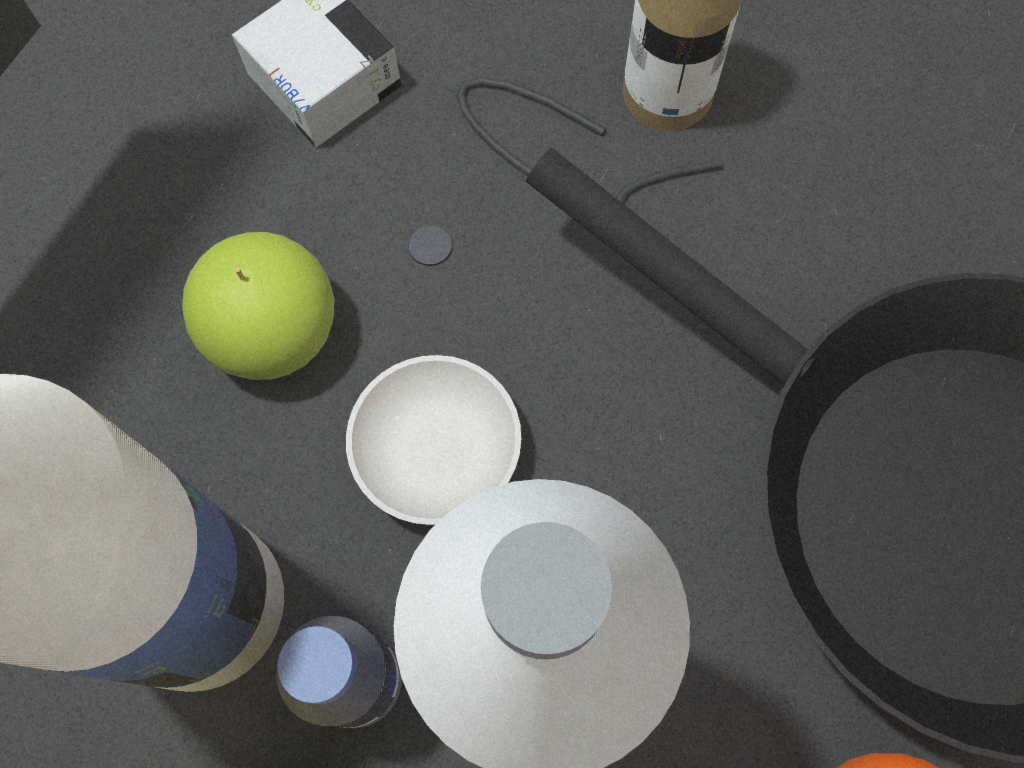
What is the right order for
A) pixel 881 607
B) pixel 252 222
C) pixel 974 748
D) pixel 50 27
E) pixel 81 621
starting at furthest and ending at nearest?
pixel 50 27 → pixel 252 222 → pixel 881 607 → pixel 974 748 → pixel 81 621

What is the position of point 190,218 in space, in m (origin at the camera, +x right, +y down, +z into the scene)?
(-0.186, -0.096, 0.625)

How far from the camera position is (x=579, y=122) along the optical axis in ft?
2.095

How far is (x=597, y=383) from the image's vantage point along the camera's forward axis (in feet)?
1.936

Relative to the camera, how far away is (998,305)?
0.569m

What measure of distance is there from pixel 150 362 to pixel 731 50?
0.388 metres

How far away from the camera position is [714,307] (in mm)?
547

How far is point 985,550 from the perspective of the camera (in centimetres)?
55.5

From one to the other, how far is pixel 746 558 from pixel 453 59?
0.342 metres

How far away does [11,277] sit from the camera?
61.5 centimetres

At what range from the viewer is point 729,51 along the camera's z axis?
0.657 meters

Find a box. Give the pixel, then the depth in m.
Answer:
[318, 63], 0.611 m

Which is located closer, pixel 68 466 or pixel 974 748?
pixel 68 466

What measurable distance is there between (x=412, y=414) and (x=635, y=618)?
12.27 inches

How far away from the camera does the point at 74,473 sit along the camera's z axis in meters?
0.320

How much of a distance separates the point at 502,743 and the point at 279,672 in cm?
16.8

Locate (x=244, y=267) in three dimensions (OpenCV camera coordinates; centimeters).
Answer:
(-13.3, -5.8, 53.7)
